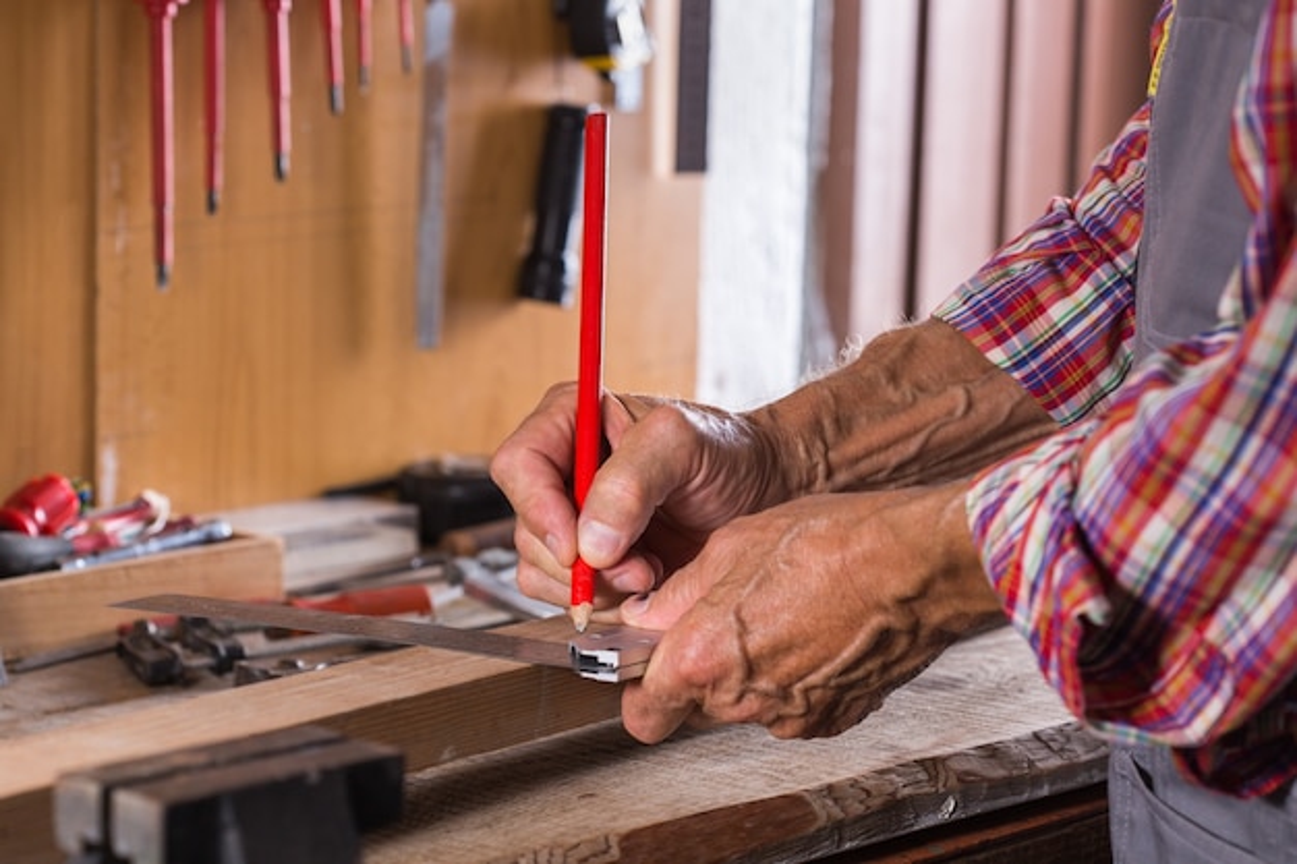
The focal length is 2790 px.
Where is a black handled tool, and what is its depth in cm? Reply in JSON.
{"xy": [556, 210], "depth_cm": 155.7}
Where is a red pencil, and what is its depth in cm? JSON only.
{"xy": [589, 347], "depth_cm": 103.8}
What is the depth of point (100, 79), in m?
1.38
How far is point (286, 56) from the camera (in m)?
1.42
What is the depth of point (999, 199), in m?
1.97
